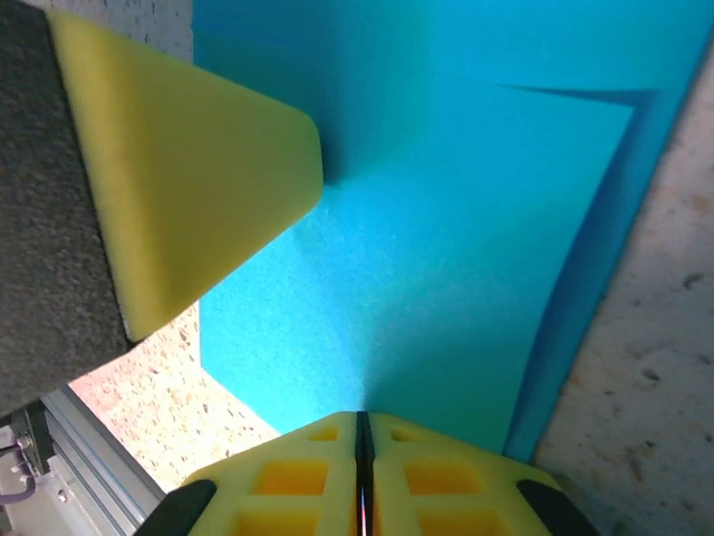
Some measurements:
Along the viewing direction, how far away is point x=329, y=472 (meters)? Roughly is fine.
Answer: Approximately 0.06 m.
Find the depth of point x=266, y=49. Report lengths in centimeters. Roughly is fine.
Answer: About 8 cm from the camera.
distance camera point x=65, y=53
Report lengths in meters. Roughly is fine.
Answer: Roughly 0.04 m.
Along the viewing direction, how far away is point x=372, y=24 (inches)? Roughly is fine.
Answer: About 3 in.
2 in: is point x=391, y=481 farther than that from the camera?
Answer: yep
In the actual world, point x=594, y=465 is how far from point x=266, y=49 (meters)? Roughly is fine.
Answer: Around 0.09 m.
